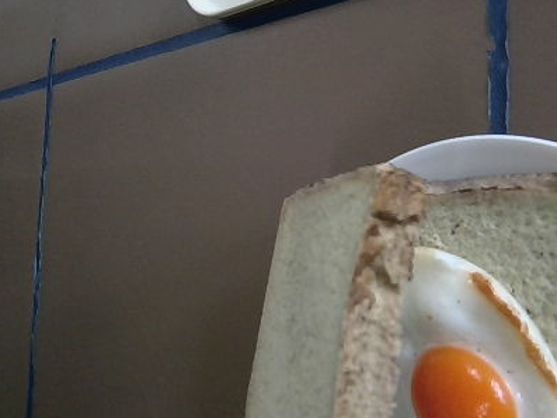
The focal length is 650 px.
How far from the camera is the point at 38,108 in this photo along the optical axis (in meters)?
0.570

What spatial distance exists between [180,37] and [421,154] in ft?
0.763

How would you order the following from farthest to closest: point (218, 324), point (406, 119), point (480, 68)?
1. point (218, 324)
2. point (406, 119)
3. point (480, 68)

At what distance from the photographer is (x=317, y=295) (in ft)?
0.642

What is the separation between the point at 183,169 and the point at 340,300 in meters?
0.263

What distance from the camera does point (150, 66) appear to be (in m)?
0.459

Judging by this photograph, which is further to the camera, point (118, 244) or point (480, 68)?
point (118, 244)

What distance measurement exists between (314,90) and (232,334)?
15.0 cm

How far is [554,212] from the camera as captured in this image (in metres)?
0.218

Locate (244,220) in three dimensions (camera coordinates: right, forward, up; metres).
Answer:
(-0.020, 0.385, -0.007)

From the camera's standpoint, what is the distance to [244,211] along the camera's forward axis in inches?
15.18

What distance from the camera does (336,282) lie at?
18.9cm

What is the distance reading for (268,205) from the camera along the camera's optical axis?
37.2 cm

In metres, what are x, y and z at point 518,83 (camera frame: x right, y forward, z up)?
(0.103, 0.275, 0.054)

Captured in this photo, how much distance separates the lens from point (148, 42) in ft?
1.521

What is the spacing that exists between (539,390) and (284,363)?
92 millimetres

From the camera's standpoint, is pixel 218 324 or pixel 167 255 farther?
pixel 167 255

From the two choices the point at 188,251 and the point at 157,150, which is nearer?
the point at 188,251

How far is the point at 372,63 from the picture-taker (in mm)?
328

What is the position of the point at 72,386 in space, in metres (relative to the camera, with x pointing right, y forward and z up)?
(-0.156, 0.501, -0.134)

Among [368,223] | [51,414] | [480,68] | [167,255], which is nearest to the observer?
[368,223]

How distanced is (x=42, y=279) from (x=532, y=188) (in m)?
0.432
